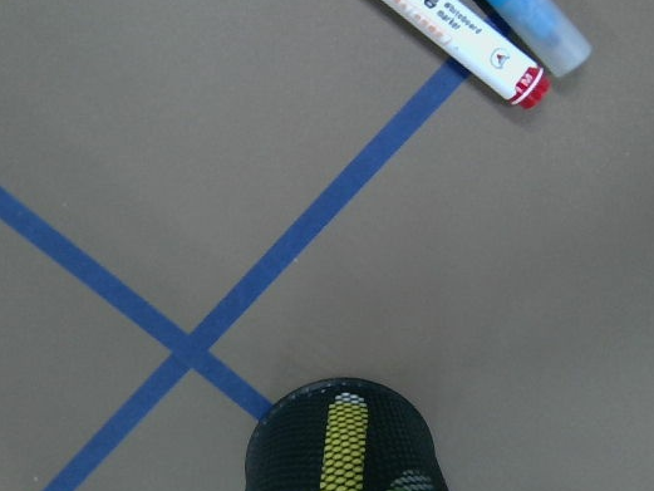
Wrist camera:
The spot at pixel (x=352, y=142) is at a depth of two hundred twenty millimetres.
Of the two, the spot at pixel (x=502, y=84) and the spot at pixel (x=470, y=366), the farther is the spot at pixel (x=470, y=366).
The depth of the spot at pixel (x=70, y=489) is two hundred forty-five millimetres.
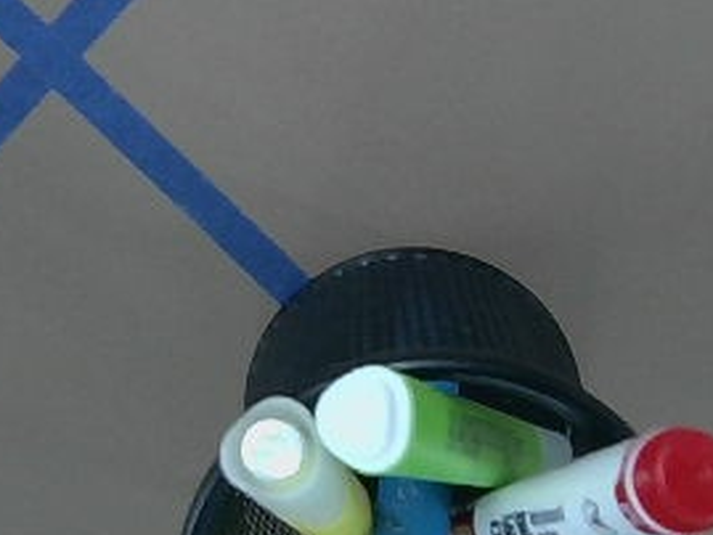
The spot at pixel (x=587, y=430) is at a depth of two hundred nine millimetres.
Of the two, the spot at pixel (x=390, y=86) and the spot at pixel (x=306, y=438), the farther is the spot at pixel (x=390, y=86).
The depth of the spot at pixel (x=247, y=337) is two hundred ninety-eight millimetres.
